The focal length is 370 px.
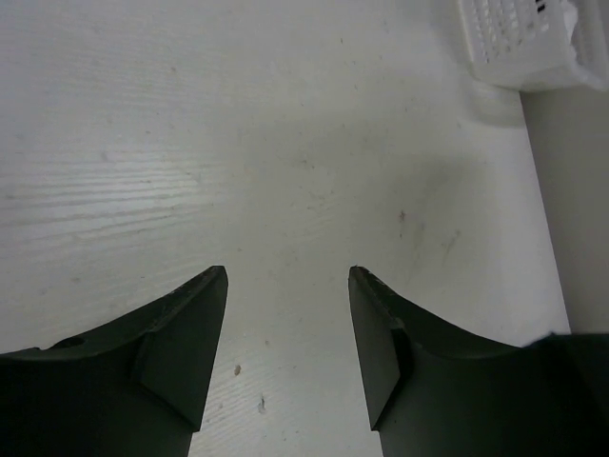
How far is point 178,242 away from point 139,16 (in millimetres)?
127

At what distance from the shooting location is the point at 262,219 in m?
0.238

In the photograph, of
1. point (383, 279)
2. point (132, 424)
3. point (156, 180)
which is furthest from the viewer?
point (383, 279)

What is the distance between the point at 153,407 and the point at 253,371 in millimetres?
148

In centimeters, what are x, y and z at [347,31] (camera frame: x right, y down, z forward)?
(4.4, -17.5, 32.0)

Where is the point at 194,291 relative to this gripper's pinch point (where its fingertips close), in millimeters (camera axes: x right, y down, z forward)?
(-27, 1, -37)

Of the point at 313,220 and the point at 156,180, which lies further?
the point at 313,220

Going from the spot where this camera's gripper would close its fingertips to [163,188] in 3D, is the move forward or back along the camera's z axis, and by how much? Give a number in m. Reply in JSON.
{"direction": "forward", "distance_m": 0.050}

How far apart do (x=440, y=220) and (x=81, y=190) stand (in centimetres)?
31.9

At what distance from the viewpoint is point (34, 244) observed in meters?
0.161

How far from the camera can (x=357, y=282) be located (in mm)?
127

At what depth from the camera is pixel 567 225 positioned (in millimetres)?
597

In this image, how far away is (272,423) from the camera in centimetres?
22.4

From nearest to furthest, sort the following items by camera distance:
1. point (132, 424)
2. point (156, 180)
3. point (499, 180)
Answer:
point (132, 424), point (156, 180), point (499, 180)

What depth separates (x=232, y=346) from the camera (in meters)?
0.214

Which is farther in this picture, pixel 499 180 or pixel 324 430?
pixel 499 180

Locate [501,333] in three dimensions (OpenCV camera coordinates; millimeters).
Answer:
(240, 117, 431)

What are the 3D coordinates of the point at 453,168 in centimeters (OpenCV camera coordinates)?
(17.2, -7.3, 40.8)

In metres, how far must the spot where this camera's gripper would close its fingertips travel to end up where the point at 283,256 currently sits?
0.096

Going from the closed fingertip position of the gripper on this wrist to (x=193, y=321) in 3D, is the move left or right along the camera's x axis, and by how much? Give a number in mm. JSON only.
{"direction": "left", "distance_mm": 26}

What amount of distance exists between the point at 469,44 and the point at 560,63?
11.0cm

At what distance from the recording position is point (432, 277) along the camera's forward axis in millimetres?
354

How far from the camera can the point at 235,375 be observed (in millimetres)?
213

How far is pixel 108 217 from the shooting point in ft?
0.594

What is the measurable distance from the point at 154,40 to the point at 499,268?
0.432 m

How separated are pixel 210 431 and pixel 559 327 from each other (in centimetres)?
57.3

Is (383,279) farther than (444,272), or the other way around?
(444,272)
